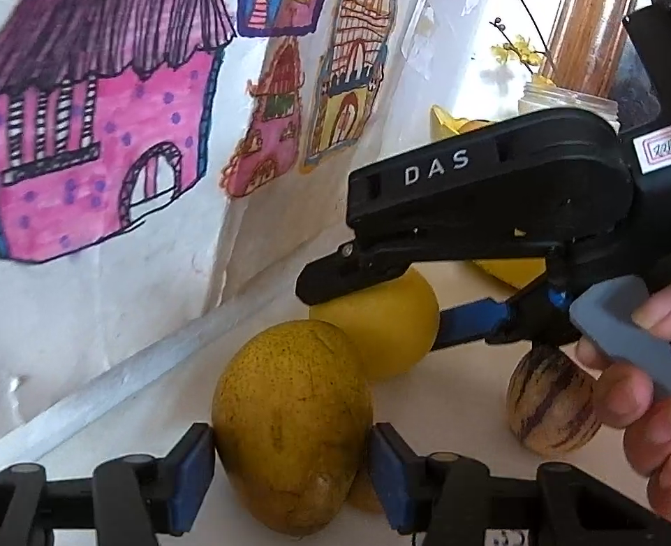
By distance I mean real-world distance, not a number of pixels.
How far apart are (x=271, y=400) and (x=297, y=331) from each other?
0.028 metres

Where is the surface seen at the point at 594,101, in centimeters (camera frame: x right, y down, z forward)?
(19.7, -13.1, 34.2)

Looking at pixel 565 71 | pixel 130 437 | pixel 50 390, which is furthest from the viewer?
pixel 565 71

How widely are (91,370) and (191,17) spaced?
0.332 feet

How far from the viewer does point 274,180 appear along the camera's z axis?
19.5 cm

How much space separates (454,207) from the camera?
0.146m

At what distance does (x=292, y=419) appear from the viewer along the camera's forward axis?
129mm

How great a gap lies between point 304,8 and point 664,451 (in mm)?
183

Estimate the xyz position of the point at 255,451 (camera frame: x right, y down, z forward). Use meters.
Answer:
(-0.020, 0.046, 0.126)

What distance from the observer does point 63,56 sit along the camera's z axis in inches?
3.69

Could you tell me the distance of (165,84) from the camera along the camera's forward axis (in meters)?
0.125

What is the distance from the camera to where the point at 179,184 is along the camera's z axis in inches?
5.78

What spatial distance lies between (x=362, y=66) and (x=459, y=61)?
0.716 ft

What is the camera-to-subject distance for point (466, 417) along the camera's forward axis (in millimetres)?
237

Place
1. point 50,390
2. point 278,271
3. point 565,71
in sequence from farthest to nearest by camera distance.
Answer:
point 565,71 → point 278,271 → point 50,390

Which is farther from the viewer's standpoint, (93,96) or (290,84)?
(290,84)

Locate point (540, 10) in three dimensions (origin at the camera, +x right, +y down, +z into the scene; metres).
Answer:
(0.205, -0.260, 0.436)

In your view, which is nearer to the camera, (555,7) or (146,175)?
(146,175)

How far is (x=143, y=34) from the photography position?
0.111m

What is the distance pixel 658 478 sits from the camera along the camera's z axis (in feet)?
0.402

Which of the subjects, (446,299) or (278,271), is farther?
(446,299)

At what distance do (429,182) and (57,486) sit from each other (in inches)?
4.76

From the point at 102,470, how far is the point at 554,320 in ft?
0.622
